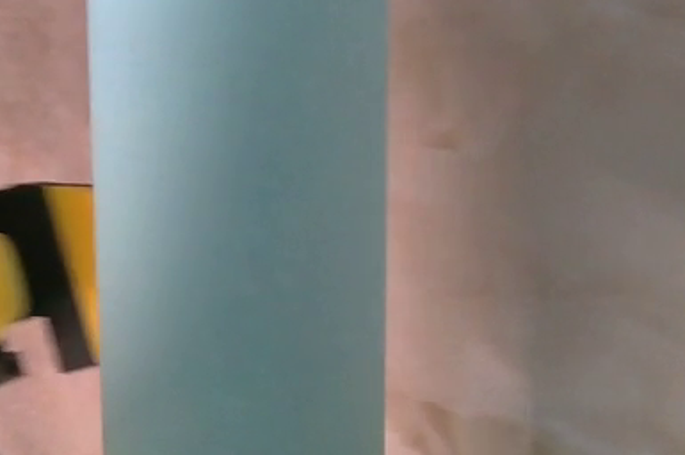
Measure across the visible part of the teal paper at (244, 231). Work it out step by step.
Actual span ≈ 2.6 cm
Opposite edges: (98, 231), (383, 231)
Span in the image = 383 - 98 = 285 px
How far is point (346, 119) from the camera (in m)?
0.06
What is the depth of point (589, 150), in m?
0.14
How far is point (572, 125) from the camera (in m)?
0.14
